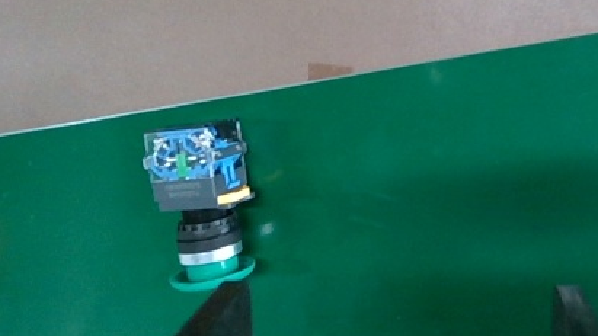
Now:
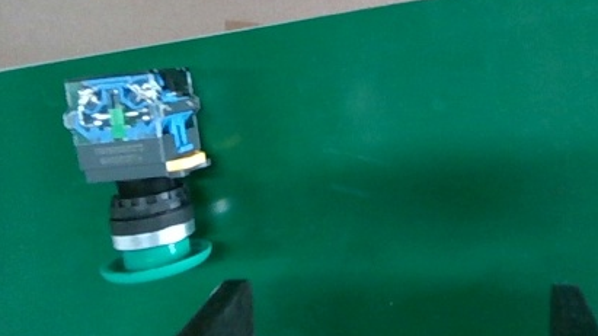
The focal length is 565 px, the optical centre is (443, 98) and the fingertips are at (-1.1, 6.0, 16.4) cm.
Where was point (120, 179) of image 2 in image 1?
[183, 209]
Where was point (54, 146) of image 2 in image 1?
[138, 180]
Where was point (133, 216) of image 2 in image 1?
[192, 238]
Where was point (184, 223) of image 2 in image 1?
[232, 244]
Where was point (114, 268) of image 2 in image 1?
[179, 279]
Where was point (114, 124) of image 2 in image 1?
[179, 166]
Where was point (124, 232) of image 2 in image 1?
[186, 250]
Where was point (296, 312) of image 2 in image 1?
[323, 318]
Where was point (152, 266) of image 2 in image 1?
[208, 278]
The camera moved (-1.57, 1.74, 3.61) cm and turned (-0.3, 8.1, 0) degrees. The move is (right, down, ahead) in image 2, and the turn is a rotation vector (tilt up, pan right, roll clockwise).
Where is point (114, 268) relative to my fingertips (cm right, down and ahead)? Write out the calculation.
Same point in image 1: (179, 279)
Lens distortion: too large to triangulate
Depth: about 22.9 cm
Right of the camera: about -13.5 cm
Down from the camera: about 7.0 cm
Offset = (right, down, depth) - fingertips = (-13.5, 7.0, 22.9) - (-1.1, 6.0, 16.4) = (-12.4, 1.0, 6.5) cm
Is that point where the fingertips would close? no
